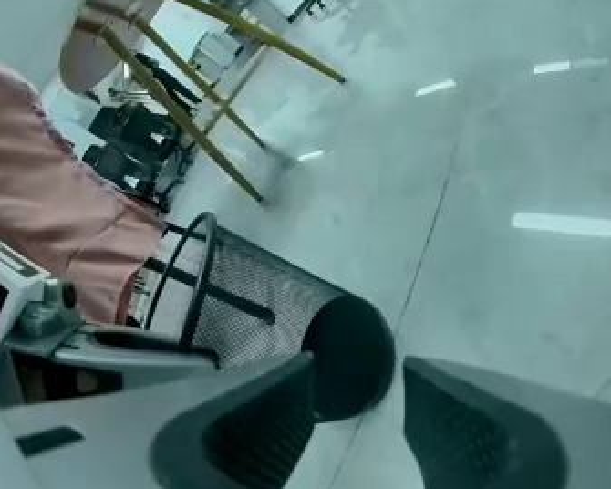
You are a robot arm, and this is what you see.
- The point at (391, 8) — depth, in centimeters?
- I'd say 86.8cm.
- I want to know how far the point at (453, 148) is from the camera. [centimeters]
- About 39.0cm from the camera.
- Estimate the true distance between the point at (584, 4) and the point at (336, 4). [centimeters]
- Straight line: 211.1cm.
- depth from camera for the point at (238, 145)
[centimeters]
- The depth is 168.1cm.
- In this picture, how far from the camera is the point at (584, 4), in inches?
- Maybe 9.1in.
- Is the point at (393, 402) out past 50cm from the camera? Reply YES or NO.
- NO
